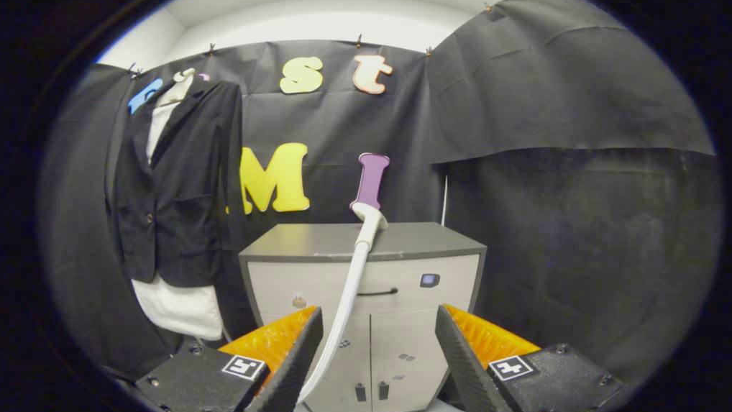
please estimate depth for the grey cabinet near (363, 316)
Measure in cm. 44.9 cm.
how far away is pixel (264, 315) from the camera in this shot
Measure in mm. Maybe 425 mm.
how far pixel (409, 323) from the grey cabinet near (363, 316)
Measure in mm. Looks like 115 mm.
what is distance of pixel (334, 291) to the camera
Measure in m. Pixel (334, 291) sits about 0.424 m away.
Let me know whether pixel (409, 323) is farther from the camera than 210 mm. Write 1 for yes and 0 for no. 1
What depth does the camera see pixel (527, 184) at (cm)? Its depth is about 51.7 cm.
